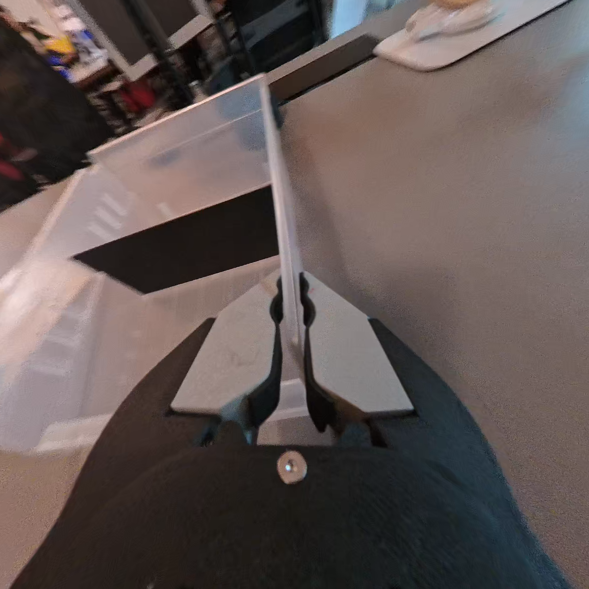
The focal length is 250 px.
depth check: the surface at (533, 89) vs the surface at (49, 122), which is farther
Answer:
the surface at (49, 122)
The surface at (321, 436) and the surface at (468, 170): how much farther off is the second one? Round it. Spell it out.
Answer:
seven centimetres
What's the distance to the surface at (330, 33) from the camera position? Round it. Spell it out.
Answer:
one hundred seventy-seven centimetres
